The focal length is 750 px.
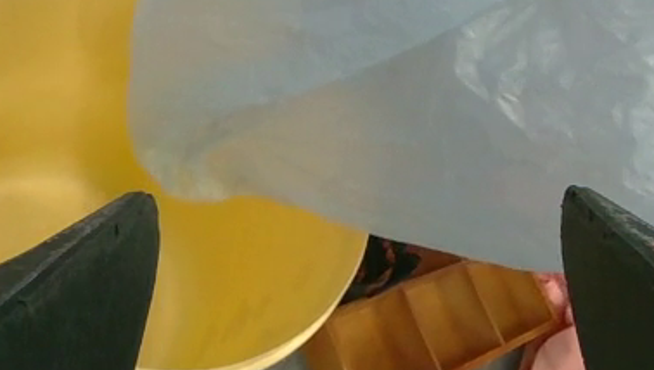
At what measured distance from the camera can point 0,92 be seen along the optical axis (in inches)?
17.89

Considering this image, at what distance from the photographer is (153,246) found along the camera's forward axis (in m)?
0.149

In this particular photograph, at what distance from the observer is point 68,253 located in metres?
0.111

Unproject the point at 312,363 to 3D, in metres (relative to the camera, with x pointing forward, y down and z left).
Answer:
(0.632, 0.146, 0.011)

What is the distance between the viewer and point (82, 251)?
0.113 metres

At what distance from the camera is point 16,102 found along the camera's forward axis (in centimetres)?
47.8

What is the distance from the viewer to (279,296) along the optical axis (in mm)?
395

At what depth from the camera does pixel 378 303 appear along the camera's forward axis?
684 mm

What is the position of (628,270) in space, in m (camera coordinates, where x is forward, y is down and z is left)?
(0.109, 0.012, -0.044)

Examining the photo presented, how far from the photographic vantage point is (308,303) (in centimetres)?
37.9

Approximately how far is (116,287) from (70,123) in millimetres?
421

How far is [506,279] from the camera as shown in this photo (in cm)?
77.2

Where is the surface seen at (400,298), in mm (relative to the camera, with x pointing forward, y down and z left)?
(680, 100, -67)
